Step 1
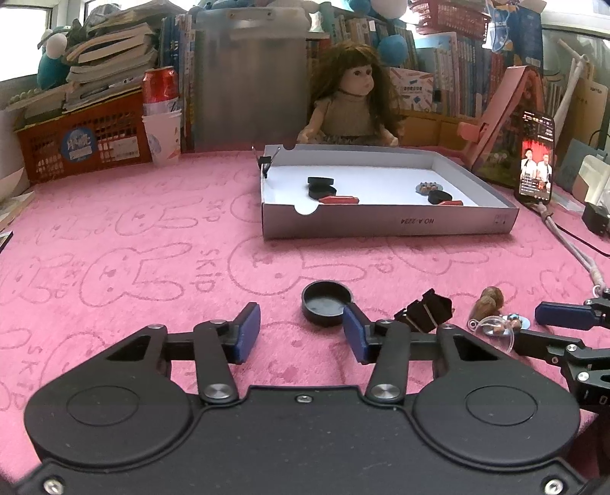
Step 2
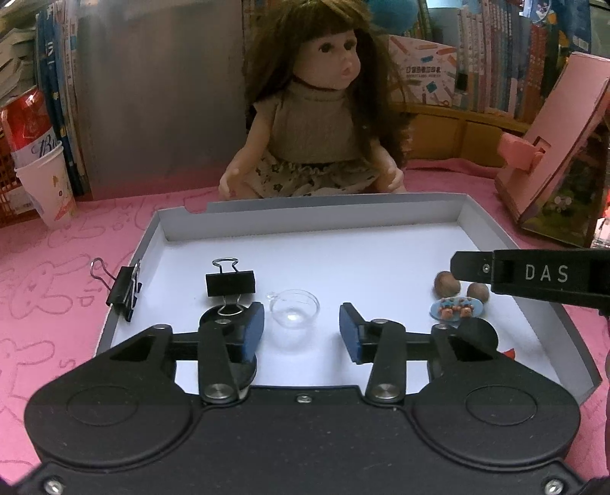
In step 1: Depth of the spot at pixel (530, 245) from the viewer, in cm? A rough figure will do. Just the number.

27

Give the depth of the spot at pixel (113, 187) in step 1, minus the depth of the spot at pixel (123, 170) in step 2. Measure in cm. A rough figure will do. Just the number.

7

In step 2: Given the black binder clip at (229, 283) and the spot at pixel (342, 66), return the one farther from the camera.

spot at pixel (342, 66)

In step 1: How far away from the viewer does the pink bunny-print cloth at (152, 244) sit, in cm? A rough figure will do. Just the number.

25

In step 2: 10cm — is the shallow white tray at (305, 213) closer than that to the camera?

no

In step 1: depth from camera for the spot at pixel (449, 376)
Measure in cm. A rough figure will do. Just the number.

6

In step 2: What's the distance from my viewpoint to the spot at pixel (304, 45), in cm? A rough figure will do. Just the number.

21

